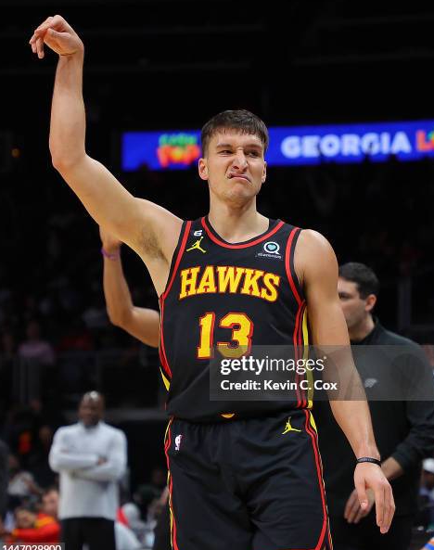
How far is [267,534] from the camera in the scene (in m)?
6.87

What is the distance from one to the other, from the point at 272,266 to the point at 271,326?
0.87 ft

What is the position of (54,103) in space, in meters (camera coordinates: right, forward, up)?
(-0.58, 7.49, 0.61)

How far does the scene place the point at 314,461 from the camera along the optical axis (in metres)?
7.16

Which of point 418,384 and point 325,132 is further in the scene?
point 325,132

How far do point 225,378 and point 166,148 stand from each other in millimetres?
30079

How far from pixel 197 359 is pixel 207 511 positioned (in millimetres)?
544

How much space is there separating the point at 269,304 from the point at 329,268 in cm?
32

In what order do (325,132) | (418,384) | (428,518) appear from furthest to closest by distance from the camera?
(325,132), (428,518), (418,384)

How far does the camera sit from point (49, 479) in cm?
2465

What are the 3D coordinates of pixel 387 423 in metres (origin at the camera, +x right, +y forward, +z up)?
(0.84, 10.47, -0.74)

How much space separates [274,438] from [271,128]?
29.0 m

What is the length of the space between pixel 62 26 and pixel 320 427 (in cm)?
348

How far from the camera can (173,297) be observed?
7.51 meters

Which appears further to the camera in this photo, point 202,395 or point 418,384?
point 418,384

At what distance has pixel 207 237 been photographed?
25.3ft

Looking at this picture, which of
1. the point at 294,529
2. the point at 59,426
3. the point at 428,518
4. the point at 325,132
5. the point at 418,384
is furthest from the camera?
the point at 325,132

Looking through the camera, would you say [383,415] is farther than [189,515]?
Yes

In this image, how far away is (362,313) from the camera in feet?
35.5

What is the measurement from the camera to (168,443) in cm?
741

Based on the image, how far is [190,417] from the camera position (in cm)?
721

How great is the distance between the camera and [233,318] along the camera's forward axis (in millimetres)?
7258

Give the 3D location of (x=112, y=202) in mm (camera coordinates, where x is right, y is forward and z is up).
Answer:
(-376, 7610, 261)
